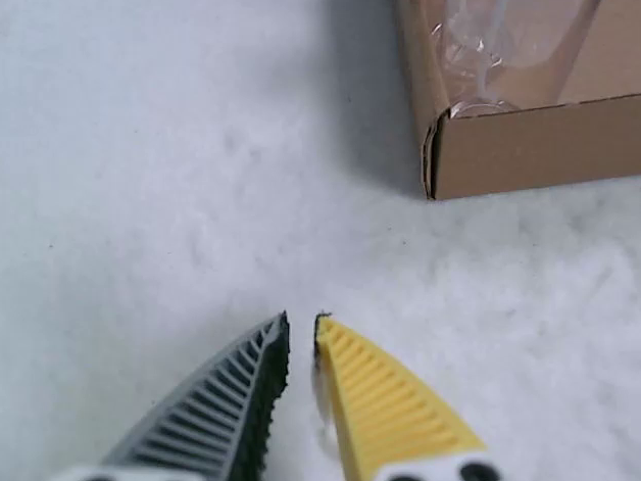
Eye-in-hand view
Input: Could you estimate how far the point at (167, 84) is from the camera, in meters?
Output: It's 0.231 meters away.
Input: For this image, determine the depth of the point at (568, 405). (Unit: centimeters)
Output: Depth: 14.1 centimeters.
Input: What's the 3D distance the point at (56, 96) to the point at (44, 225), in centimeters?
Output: Close to 7.7 centimeters.
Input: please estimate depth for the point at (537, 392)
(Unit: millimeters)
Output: It's about 144 millimeters away.
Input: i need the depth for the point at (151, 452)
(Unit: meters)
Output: Its depth is about 0.081 meters.
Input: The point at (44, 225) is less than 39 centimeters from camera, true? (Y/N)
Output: Y
